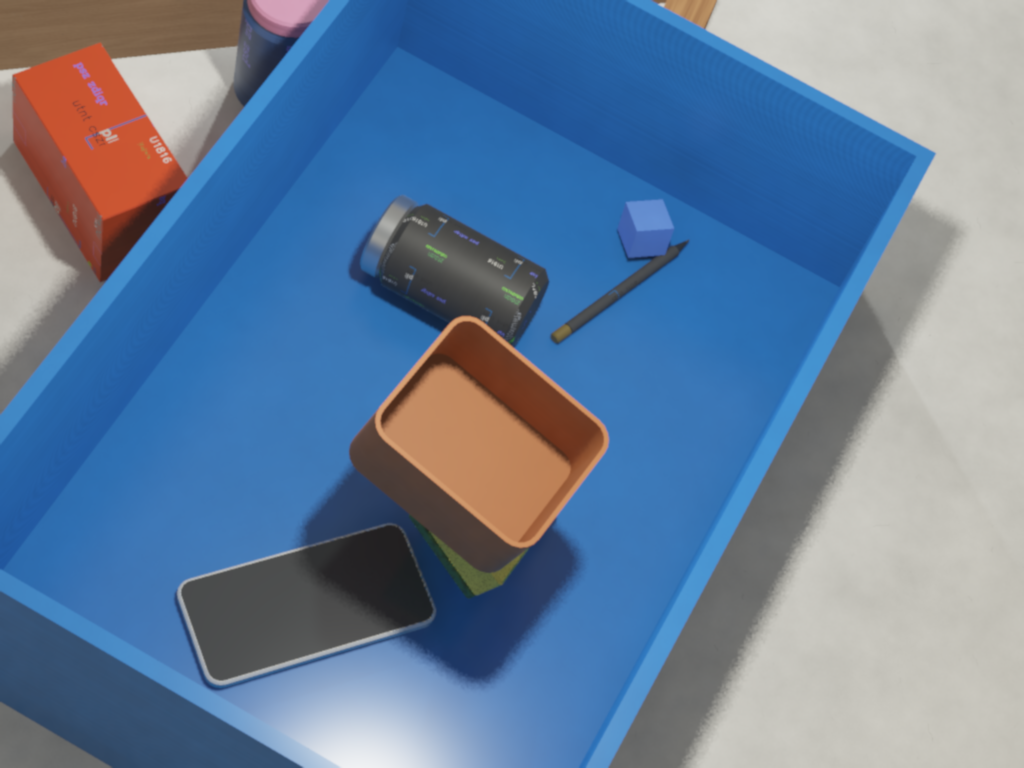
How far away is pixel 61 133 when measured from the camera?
146.5 cm

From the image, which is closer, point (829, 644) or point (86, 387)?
point (86, 387)

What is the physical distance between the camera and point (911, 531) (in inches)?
60.07

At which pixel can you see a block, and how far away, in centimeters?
(645, 228), 156.3 centimeters

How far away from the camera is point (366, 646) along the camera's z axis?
1.40 meters

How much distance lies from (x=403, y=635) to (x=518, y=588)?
0.09m

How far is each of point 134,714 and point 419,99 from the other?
0.57 meters

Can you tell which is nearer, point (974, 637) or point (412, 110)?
point (974, 637)

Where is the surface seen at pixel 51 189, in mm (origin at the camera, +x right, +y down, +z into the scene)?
(-319, -135, 1513)

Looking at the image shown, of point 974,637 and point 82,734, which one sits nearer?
point 82,734

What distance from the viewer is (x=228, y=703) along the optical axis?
119.1 centimetres

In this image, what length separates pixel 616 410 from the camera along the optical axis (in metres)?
1.53

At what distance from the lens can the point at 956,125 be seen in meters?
1.72

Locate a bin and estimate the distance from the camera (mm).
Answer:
(479,446), 1377 mm

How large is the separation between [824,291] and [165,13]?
4.265 ft

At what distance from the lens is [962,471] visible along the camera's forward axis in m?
1.56

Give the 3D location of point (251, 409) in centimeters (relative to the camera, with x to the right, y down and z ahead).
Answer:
(-17.6, 1.7, 147.4)

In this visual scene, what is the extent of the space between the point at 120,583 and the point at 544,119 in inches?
19.21

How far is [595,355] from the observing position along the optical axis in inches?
60.87
